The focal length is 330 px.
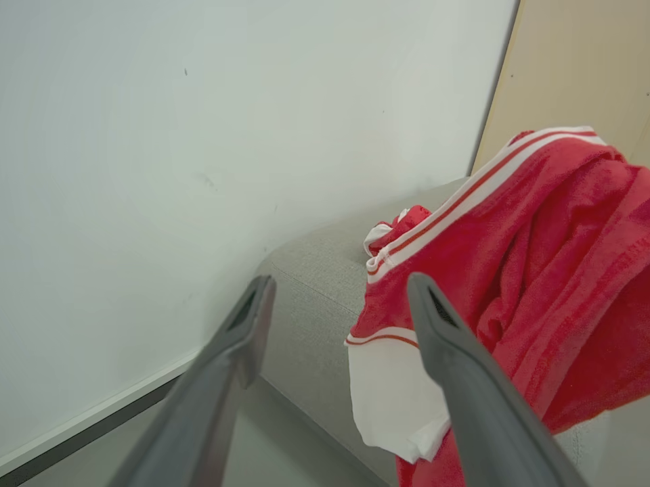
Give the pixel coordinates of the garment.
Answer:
(577, 270)

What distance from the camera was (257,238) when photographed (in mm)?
714

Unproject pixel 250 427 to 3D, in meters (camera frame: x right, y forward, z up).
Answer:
(-0.144, 0.624, -0.357)

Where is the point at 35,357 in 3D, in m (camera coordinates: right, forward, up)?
(-0.409, 0.453, -0.161)

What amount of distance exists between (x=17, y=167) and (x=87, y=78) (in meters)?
0.133

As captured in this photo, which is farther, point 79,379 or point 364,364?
point 79,379

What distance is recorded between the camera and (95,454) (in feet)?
1.817

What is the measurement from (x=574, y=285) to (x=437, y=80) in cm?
107.3

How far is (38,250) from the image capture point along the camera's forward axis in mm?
420

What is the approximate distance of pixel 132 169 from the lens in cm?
47.8

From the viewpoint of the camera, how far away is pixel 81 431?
0.533 metres

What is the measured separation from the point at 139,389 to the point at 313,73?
2.289 ft

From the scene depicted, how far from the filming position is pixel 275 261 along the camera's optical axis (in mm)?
579

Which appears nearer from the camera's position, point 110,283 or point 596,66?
point 110,283

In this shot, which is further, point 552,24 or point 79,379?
point 552,24

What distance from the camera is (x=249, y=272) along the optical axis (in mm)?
730

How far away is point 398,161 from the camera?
1053 millimetres

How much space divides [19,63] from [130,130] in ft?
0.429
